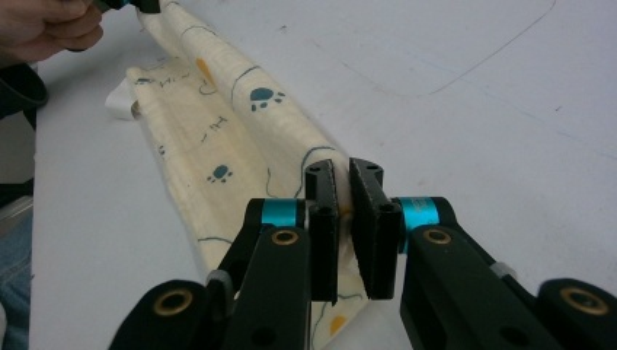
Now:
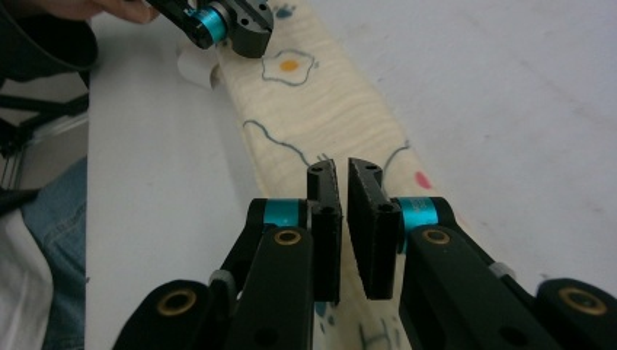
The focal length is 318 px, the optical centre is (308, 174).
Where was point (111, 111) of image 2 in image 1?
[54, 153]
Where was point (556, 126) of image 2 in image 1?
[359, 101]
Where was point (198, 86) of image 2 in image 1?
[123, 120]
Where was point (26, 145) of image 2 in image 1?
out of view
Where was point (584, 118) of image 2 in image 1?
[374, 94]
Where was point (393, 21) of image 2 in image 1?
[264, 54]
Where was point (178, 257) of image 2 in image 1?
[106, 241]
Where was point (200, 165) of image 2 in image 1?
[124, 176]
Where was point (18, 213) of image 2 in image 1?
out of view
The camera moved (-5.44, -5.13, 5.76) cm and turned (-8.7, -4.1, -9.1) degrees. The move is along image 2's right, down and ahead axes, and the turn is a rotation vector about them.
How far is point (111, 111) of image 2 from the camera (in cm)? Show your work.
In image 1: (54, 153)
Lens distortion: small
Corrected for the turn = (54, 153) rotated by (8.7, 4.1, 9.1) degrees = (92, 68)
Disparity in y = 68 − 111 = -43 px
Pixels from centre = 68 − 174 = -106 px
Depth = (focal length × move down − pixels from centre × move ahead) / disparity = (318 × (-5.13) − (-106) × 5.76) / (-43) = (-1631.34 − (-610.56)) / (-43) = -1020.78 / (-43) = 23.7 cm
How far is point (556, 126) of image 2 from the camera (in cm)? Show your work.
In image 1: (359, 101)
Lens distortion: small
Corrected for the turn = (359, 101) rotated by (8.7, 4.1, 9.1) degrees = (401, 58)
Disparity in x = 401 − 556 = -155 px
Pixels from centre = 401 − 308 = 93 px
Depth = (focal length × move right − pixels from centre × move ahead) / disparity = (318 × (-5.44) − 93 × 5.76) / (-155) = (-1729.92 − 535.68) / (-155) = -2265.6 / (-155) = 14.6 cm
